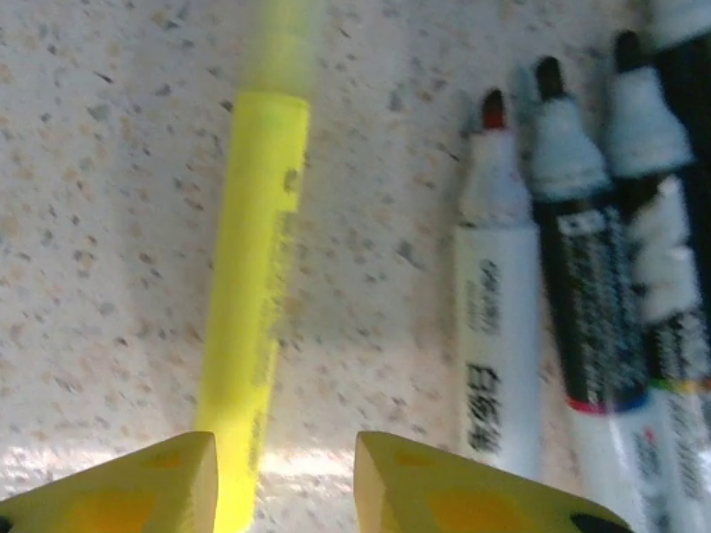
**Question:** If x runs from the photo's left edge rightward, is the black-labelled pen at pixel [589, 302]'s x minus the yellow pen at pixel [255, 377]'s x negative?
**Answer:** no

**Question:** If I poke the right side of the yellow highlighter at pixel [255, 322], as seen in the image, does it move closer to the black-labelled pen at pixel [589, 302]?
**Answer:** no

